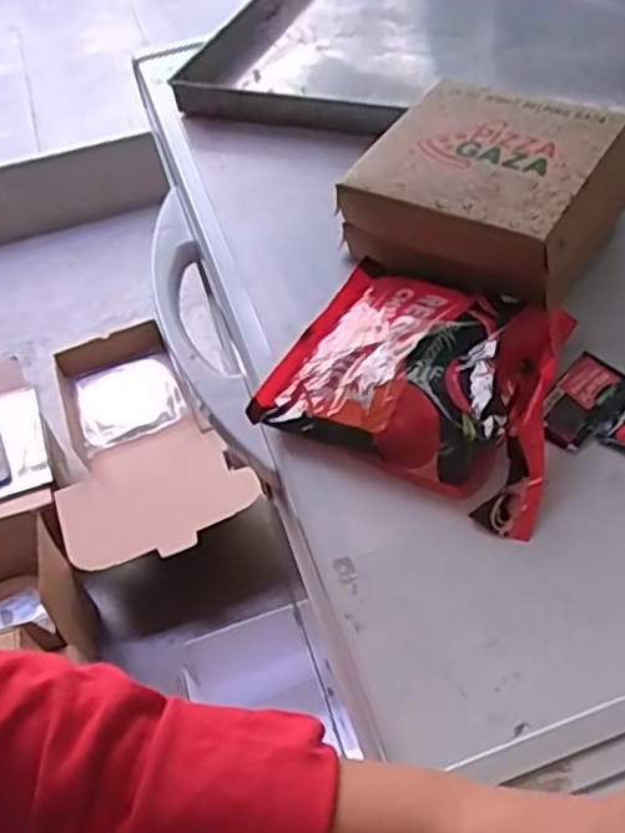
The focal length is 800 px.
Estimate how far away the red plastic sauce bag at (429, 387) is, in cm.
48.9
